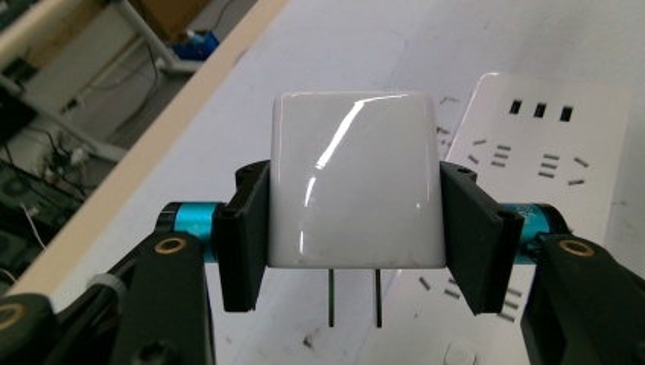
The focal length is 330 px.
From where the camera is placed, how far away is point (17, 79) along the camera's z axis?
1395mm

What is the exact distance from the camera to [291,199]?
0.092 meters

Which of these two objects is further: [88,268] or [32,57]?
[32,57]

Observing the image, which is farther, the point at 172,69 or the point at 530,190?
the point at 172,69

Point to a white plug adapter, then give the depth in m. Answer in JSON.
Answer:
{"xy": [355, 183], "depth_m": 0.093}

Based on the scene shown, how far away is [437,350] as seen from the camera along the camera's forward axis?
158mm

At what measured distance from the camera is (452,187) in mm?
89

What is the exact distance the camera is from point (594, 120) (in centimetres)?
19.4

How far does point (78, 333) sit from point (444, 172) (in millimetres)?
91

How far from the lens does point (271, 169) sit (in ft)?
0.314

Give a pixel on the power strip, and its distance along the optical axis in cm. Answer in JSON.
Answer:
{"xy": [545, 143], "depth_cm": 19.6}

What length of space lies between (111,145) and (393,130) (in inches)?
79.45

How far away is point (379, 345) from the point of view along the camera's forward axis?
0.548ft

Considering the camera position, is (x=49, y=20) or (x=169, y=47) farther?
(x=169, y=47)

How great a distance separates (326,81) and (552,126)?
0.203 metres

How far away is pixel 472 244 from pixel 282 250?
0.047m

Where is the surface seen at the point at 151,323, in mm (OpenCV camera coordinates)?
(-26, 21, 50)

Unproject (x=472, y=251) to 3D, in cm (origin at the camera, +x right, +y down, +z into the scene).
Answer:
(3.5, 1.6, 7.8)

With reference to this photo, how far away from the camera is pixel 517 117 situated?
0.211m
